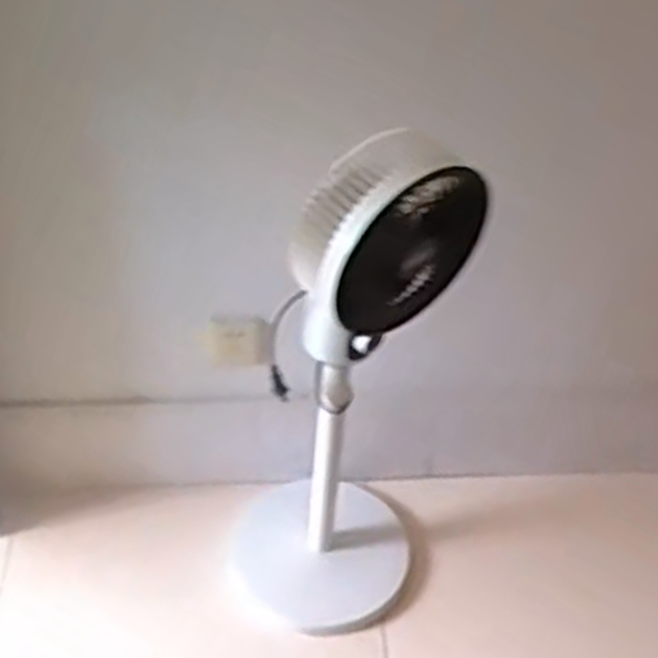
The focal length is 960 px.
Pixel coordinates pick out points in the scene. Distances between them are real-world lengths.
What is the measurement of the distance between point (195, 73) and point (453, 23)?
0.461m

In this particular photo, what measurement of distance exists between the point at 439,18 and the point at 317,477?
0.803 m

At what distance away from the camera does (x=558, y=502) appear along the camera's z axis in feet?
5.810

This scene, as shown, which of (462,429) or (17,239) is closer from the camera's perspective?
(17,239)

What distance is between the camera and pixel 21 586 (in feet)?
5.348

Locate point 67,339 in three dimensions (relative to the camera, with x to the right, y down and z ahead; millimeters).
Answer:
(-432, 17, 1579)

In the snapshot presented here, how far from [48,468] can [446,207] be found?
0.903 meters

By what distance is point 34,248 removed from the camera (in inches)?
58.31

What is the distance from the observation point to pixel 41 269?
1.503 meters

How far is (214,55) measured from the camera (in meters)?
1.523

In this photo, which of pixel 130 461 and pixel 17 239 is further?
pixel 130 461

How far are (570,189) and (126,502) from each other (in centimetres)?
97.1

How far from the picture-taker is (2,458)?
158.4 centimetres

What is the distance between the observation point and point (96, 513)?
1.645m

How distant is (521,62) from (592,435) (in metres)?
0.705

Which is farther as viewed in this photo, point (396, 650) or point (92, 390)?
point (92, 390)

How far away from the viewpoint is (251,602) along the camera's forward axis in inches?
57.37

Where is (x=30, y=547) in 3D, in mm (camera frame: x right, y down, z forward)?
(-513, 376, 1633)

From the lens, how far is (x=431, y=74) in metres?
1.695

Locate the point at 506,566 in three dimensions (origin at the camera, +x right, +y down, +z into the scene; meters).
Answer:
(0.293, 0.393, 1.593)

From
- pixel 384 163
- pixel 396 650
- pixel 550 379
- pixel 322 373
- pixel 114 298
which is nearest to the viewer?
pixel 384 163

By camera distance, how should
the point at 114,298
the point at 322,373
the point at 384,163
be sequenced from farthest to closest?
the point at 114,298, the point at 322,373, the point at 384,163

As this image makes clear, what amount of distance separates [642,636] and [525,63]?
0.979 meters
